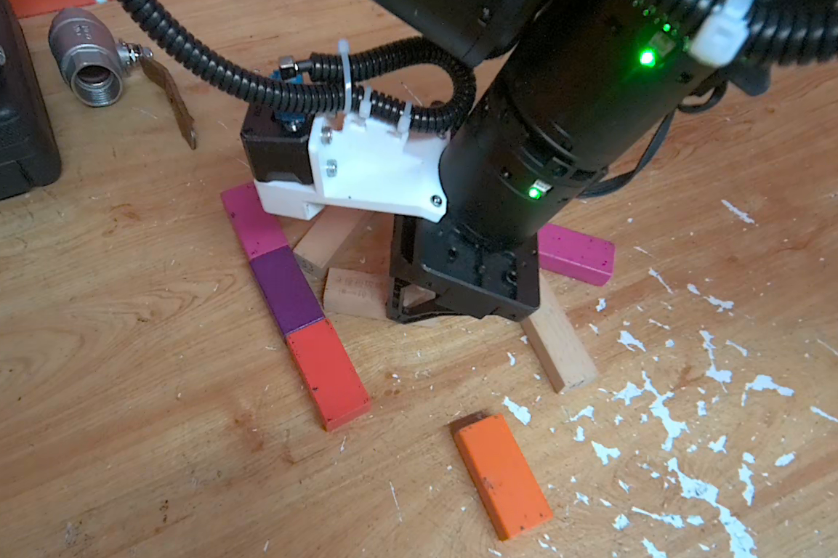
- A tool is carried from the plain block at x=276, y=270 straight over to the orange block at x=514, y=500. Does it head right or left in the picture?
= right
- If you packed items into a bag while scanning the picture left to right, would the plain block at x=276, y=270 go in after the orange block at x=514, y=500?
= no
- If a level laser beam moves upward across the image from its bottom, which of the orange block at x=514, y=500 or the plain block at x=276, y=270 does it cross first?
= the orange block
